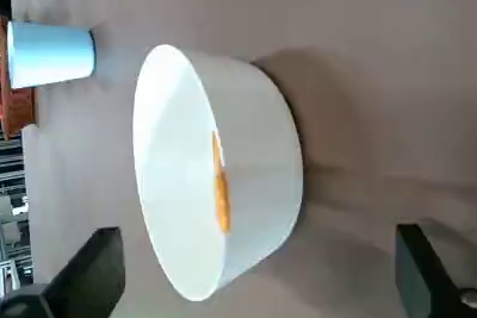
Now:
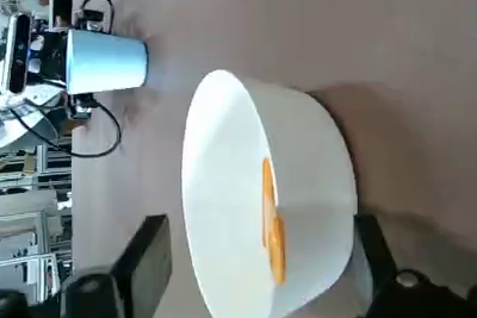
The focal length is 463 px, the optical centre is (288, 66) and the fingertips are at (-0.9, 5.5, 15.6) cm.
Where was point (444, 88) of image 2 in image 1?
[373, 47]
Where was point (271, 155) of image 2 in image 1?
[217, 127]
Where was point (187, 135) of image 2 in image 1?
[136, 115]
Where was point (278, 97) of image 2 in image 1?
[222, 68]
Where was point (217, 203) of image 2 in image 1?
[170, 181]
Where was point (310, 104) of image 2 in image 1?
[254, 73]
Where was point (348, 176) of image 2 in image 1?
[293, 140]
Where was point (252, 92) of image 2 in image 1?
[196, 65]
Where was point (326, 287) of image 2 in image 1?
[275, 247]
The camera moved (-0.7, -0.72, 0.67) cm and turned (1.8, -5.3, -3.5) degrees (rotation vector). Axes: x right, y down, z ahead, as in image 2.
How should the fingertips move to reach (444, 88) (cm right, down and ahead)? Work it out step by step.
Same point in image 1: (373, 47)
Lens distortion: small
With the camera's turn undone = (373, 47) rotated by (-1.8, 5.3, 3.5) degrees = (419, 68)
Parallax in x = 419 − 444 = -25 px
Pixels from centre = 419 − 288 = 131 px
Depth = (focal length × move right − pixels from centre × move ahead) ÷ parallax = (463 × (-0.7) − 131 × 0.67) ÷ (-25) = (-324.1 − 87.77) ÷ (-25) = -411.87 ÷ (-25) = 16.5 cm
Right of the camera = (x − centre x) × depth ÷ focal length = (444 − 288) × 16.5 ÷ 463 = 5.6 cm
Down from the camera = (y − centre y) × depth ÷ focal length = (88 − 66) × 16.5 ÷ 463 = 0.8 cm
From the fingertips = (right, down, depth) − fingertips = (5.6, 0.8, 16.5) − (-0.9, 5.5, 15.6) = (6.5, -4.7, 0.9) cm
Between the fingers? no
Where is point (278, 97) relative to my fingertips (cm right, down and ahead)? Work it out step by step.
Same point in image 1: (222, 68)
Lens distortion: small
With the camera's turn undone = (222, 68) rotated by (-1.8, 5.3, 3.5) degrees = (265, 80)
Parallax in y = 80 − 97 = -17 px
Pixels from centre = 80 − 66 = 14 px
Depth = (focal length × move down − pixels from centre × move ahead) ÷ parallax = (463 × (-0.72) − 14 × 0.67) ÷ (-17) = (-333.36 − 9.38) ÷ (-17) = -342.74 ÷ (-17) = 20.2 cm
Right of the camera = (x − centre x) × depth ÷ focal length = (278 − 288) × 20.2 ÷ 463 = -0.4 cm
Down from the camera = (y − centre y) × depth ÷ focal length = (97 − 66) × 20.2 ÷ 463 = 1.4 cm
From the fingertips = (right, down, depth) − fingertips = (-0.4, 1.4, 20.2) − (-0.9, 5.5, 15.6) = (0.5, -4.1, 4.6) cm
Between the fingers? no
